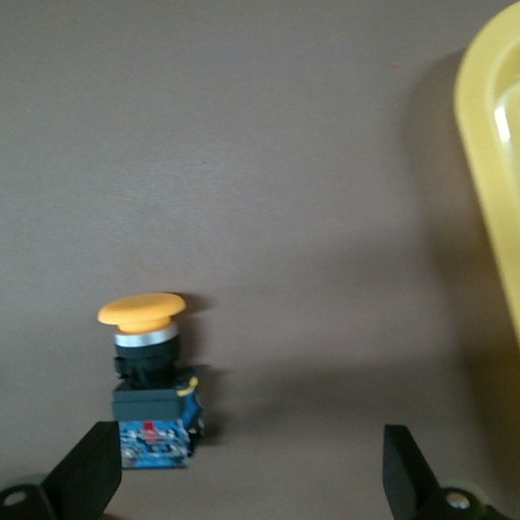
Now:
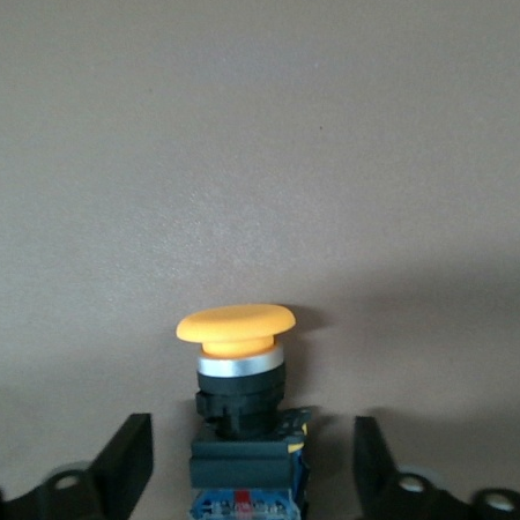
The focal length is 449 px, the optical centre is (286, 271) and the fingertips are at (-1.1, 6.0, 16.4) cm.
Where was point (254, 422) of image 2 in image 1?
[155, 377]
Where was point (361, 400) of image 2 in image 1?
[238, 360]
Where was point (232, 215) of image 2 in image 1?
[142, 227]
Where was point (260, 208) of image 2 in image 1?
[162, 222]
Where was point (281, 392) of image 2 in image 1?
[175, 355]
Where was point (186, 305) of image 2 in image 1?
[111, 293]
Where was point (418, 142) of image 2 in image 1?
[273, 174]
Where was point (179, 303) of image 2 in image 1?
[106, 292]
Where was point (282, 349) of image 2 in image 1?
[177, 326]
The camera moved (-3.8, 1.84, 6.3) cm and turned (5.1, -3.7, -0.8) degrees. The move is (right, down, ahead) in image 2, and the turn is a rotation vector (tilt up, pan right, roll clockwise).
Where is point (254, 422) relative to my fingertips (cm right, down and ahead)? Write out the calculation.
In image 1: (155, 377)
Lens distortion: small
Without the rotation = (155, 377) rotated by (-5.1, 3.7, 0.8) degrees = (181, 416)
Parallax in x = 181 - 254 = -73 px
Pixels from centre = 181 - 286 = -105 px
Depth = (focal length * move right - pixels from centre * move ahead) / parallax = (449 * (-3.8) - (-105) * 6.3) / (-73) = (-1706.2 - (-661.5)) / (-73) = -1044.7 / (-73) = 14.3 cm
Right of the camera = (x - centre x) * depth / focal length = (254 - 286) * 14.3 / 449 = -1.0 cm
Down from the camera = (y - centre y) * depth / focal length = (422 - 271) * 14.3 / 449 = 4.8 cm
Offset = (right, down, depth) - fingertips = (-1.0, 4.8, 14.3) - (-1.1, 6.0, 16.4) = (0.1, -1.2, -2.1) cm
Between the fingers? maybe
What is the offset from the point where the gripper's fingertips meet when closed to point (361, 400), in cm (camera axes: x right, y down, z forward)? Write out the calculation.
In image 1: (238, 360)
Lens distortion: small
Without the rotation = (238, 360) rotated by (-5.1, 3.7, 0.8) degrees = (265, 401)
Parallax in x = 265 - 361 = -96 px
Pixels from centre = 265 - 286 = -21 px
Depth = (focal length * move right - pixels from centre * move ahead) / parallax = (449 * (-3.8) - (-21) * 6.3) / (-96) = (-1706.2 - (-132.3)) / (-96) = -1573.9 / (-96) = 16.4 cm
Right of the camera = (x - centre x) * depth / focal length = (361 - 286) * 16.4 / 449 = 2.7 cm
Down from the camera = (y - centre y) * depth / focal length = (400 - 271) * 16.4 / 449 = 4.7 cm
Offset = (right, down, depth) - fingertips = (2.7, 4.7, 16.4) - (-1.1, 6.0, 16.4) = (3.8, -1.3, 0.0) cm
Between the fingers? maybe
